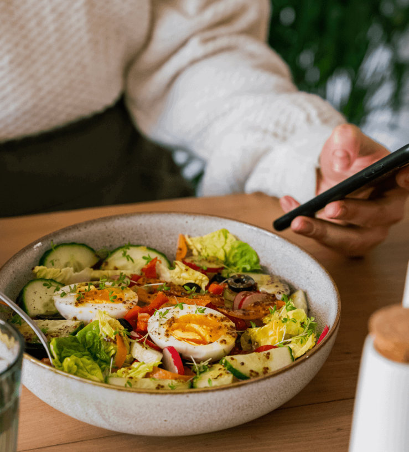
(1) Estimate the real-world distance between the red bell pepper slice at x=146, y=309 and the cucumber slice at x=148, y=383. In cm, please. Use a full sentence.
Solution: The red bell pepper slice at x=146, y=309 and the cucumber slice at x=148, y=383 are 7.9 centimetres apart.
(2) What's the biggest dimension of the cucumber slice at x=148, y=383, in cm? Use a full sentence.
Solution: Based on the photo, the length of the cucumber slice at x=148, y=383 is estimated at 4.6 centimetres.
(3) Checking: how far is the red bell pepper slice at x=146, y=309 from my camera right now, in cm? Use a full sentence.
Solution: The red bell pepper slice at x=146, y=309 has a depth from the camera of 44.0 centimetres.
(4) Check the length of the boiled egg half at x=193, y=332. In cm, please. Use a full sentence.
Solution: The longest side of the boiled egg half at x=193, y=332 is approximately 5.5 centimetres.
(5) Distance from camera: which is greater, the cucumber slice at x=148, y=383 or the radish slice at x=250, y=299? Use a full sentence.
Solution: Between the radish slice at x=250, y=299 and the cucumber slice at x=148, y=383, the one that lies farther from the camera is the radish slice.
